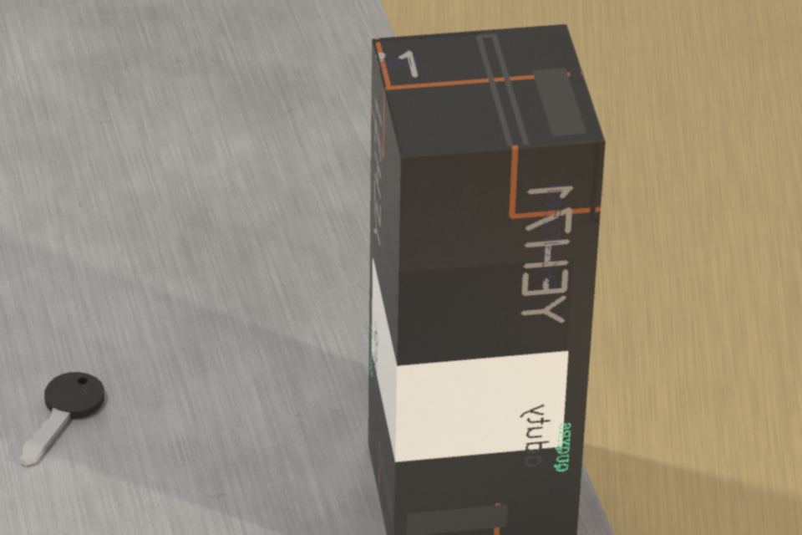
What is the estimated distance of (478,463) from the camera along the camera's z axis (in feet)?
3.413

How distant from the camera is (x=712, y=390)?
1.147m

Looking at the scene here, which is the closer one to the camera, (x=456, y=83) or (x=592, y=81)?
(x=456, y=83)

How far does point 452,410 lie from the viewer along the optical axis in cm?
102.2

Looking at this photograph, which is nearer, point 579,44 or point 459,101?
point 459,101

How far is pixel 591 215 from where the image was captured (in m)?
0.976

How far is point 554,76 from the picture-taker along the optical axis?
0.983 metres

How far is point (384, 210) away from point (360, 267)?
19.6 centimetres

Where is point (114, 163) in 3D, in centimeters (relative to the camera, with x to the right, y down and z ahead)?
(-12.0, -4.3, 124.8)

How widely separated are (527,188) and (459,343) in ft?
0.221

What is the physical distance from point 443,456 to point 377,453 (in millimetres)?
58

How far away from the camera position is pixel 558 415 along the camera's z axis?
1.032 m

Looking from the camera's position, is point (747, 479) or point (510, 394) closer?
point (510, 394)

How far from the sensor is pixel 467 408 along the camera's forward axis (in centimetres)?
102.3

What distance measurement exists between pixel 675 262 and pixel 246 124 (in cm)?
19.7

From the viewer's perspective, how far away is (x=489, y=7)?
4.407 ft

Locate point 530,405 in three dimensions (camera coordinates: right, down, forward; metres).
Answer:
(0.045, 0.047, 1.026)
